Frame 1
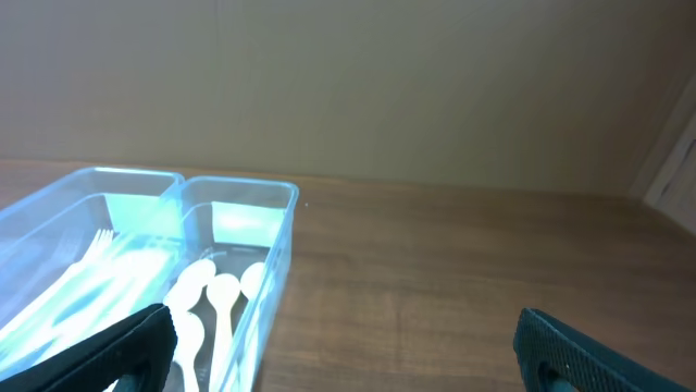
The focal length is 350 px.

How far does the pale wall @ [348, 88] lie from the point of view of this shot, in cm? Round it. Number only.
57
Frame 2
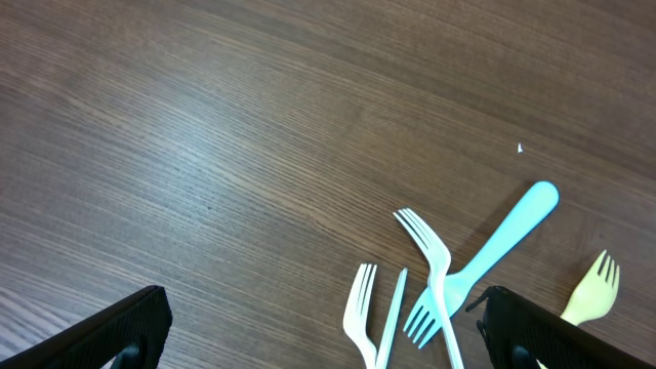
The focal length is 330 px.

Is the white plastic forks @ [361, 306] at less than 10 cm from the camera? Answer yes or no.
no
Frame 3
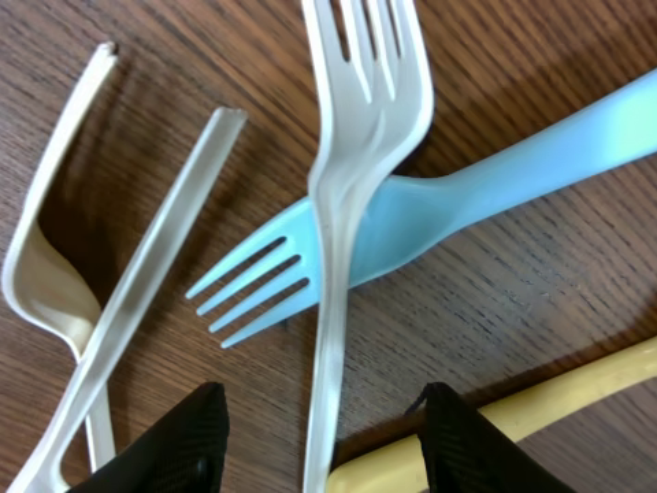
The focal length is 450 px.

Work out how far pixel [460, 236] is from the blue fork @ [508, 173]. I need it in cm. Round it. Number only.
2
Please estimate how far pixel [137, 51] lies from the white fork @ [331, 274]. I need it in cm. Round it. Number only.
6
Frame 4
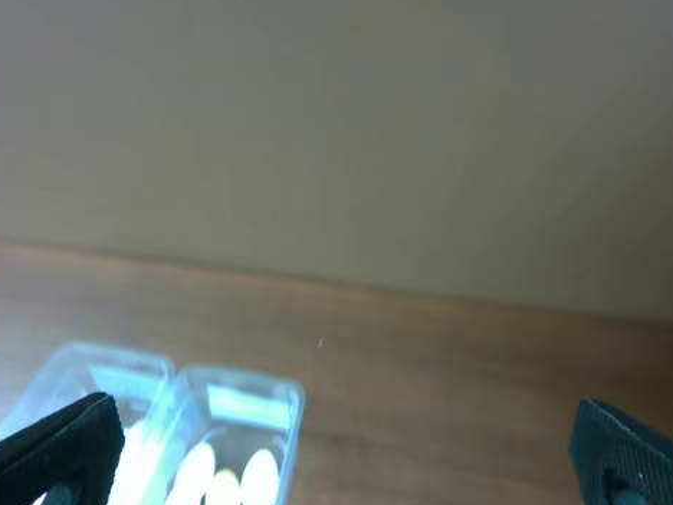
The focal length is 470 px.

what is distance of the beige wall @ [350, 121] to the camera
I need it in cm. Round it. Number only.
50
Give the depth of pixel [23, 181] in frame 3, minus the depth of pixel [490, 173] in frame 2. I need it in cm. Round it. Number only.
-17
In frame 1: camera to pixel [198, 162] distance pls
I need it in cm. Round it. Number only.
65
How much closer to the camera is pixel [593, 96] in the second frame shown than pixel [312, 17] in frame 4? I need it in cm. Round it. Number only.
15
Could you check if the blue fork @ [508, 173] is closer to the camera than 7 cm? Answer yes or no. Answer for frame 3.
no
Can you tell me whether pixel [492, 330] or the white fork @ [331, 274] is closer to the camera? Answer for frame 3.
white fork @ [331, 274]
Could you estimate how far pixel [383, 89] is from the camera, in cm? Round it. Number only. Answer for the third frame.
8
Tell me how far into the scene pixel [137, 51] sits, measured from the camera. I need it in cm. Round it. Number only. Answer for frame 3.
8
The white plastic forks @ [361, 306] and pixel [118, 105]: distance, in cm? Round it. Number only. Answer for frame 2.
23
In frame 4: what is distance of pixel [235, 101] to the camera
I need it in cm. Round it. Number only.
50
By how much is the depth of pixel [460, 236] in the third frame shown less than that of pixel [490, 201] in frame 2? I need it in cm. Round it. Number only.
15
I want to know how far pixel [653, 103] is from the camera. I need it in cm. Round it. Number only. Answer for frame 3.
9
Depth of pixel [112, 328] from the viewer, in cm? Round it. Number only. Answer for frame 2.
7
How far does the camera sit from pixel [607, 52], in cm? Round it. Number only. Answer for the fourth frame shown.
41
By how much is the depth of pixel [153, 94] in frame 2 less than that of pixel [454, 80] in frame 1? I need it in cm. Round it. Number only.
31
